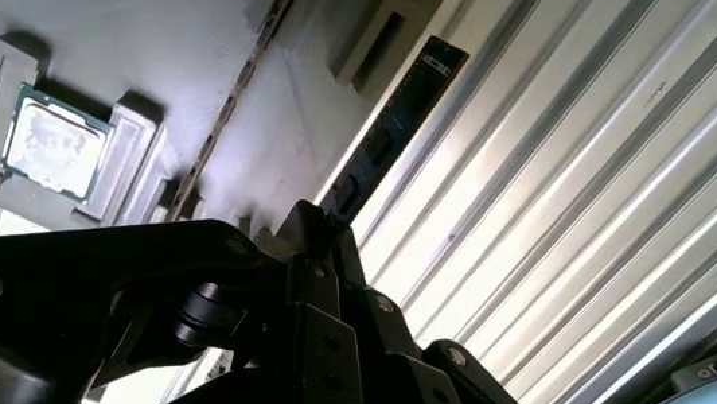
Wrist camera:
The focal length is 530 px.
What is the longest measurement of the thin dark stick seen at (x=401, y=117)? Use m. 0.054 m
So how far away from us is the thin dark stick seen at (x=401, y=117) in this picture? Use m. 0.135 m
